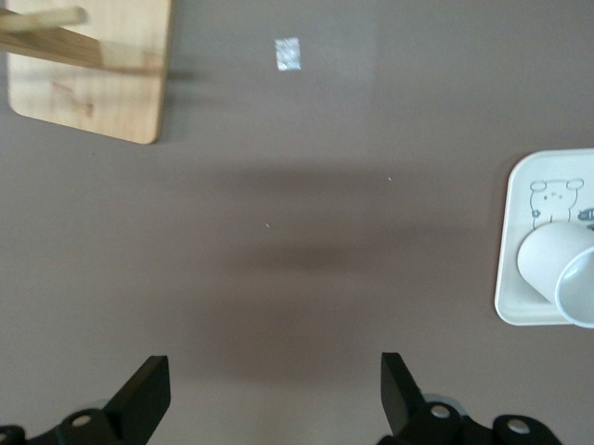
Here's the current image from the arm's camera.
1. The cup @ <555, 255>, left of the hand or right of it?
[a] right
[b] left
a
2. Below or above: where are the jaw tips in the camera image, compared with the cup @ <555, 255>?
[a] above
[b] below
b
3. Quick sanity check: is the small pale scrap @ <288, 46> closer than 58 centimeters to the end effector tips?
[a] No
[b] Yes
b
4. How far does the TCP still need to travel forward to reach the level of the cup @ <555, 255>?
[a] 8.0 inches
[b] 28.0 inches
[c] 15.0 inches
a
